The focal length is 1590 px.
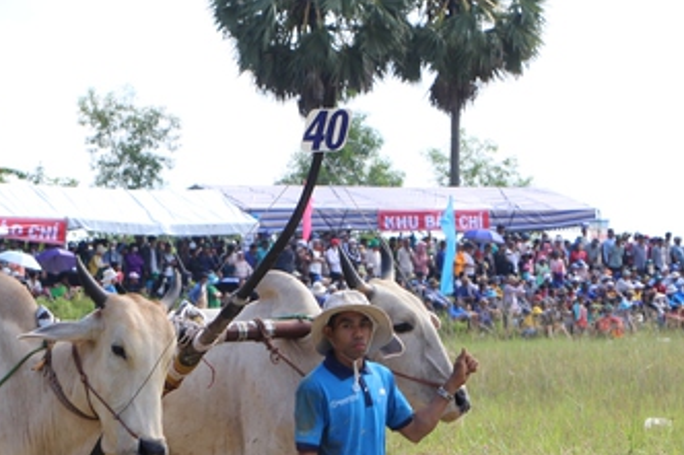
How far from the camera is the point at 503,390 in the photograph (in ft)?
44.6

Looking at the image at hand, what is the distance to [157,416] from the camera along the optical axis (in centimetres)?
553

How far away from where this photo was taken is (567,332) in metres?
22.5

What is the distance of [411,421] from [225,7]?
30.9 m

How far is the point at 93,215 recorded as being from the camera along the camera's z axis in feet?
103

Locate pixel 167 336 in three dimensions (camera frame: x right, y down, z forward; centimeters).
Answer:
(-63, 40, 574)

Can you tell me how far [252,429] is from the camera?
6681 millimetres

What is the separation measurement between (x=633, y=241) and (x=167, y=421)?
27.2 m

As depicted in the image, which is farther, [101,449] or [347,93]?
[347,93]

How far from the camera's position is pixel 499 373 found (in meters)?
14.9

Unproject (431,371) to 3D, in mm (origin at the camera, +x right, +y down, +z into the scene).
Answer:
(376, 607, 6704)

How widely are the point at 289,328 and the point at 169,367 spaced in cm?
74

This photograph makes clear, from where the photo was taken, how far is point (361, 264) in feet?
91.2

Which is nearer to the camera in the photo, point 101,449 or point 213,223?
point 101,449

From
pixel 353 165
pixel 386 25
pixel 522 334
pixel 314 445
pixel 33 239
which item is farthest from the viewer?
pixel 353 165

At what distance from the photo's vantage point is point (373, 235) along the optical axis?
35015mm

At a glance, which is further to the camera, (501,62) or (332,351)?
(501,62)

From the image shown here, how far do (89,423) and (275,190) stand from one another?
109ft

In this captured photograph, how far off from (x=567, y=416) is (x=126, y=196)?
23.7 m

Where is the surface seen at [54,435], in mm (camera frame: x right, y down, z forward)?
(-1071, 775, 5845)

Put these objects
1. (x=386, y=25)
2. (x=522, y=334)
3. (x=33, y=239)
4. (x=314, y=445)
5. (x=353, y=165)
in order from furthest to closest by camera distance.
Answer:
(x=353, y=165), (x=386, y=25), (x=33, y=239), (x=522, y=334), (x=314, y=445)

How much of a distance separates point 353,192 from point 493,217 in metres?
3.34

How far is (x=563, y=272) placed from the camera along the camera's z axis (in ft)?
104
